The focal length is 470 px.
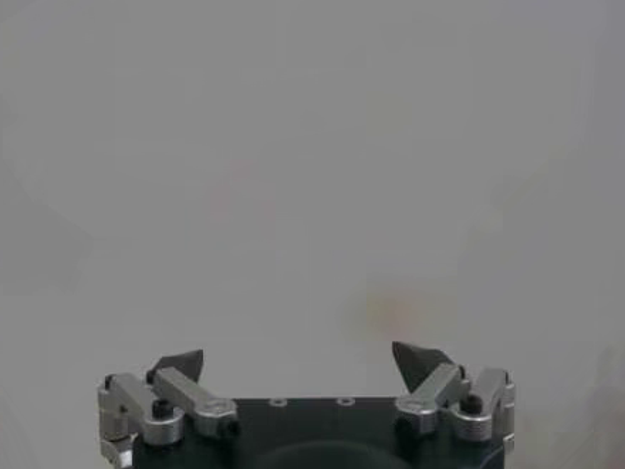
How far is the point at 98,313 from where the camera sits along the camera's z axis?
62.9 centimetres

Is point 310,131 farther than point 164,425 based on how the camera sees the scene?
Yes

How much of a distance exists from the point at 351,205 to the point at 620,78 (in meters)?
0.386

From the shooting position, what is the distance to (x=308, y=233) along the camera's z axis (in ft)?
2.068

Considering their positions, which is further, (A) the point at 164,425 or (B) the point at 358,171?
(B) the point at 358,171

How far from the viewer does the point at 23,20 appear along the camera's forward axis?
2.130 ft

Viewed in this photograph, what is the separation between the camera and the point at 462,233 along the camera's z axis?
0.633 m

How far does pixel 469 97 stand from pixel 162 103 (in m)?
0.414

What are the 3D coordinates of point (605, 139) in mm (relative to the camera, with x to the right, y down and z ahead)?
(381, -123, 638)

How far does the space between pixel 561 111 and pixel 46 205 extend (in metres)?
0.722

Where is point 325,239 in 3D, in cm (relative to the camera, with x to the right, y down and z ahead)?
(1.6, 0.7, 63.0)

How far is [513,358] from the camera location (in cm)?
62.8

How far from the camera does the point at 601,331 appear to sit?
0.628 metres

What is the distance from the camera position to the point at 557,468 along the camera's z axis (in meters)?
0.622

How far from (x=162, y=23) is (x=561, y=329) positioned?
0.676 meters

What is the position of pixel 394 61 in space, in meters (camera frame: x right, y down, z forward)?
(0.107, -0.230, 0.638)

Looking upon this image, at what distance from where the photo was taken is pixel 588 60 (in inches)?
25.28

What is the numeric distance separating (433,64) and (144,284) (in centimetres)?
49.1

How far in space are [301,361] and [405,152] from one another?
1.019 feet

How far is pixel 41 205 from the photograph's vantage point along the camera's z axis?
650 millimetres
